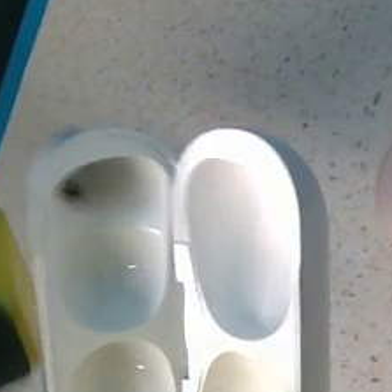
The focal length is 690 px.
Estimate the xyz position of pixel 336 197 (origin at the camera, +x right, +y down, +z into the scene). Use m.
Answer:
(0.058, 0.001, 0.280)

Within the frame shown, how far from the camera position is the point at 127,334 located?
0.456ft

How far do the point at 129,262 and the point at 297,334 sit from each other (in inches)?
2.09

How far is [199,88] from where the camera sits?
38.0cm

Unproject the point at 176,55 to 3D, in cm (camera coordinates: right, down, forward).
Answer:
(-1.0, -8.2, 40.7)

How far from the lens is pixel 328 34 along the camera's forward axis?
30.4 cm

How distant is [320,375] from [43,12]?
57.2cm

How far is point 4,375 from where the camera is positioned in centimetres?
14.4

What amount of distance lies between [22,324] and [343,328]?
0.517 feet

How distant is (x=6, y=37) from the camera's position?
667mm

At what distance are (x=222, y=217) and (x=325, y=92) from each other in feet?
0.644

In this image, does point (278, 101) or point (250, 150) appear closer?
point (250, 150)

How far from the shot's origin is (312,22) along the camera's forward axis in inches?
12.39

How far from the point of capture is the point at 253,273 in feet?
0.362

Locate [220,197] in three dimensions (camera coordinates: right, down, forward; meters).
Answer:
(0.004, 0.000, 0.114)

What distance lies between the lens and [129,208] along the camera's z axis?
139 mm

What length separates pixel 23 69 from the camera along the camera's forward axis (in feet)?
2.087
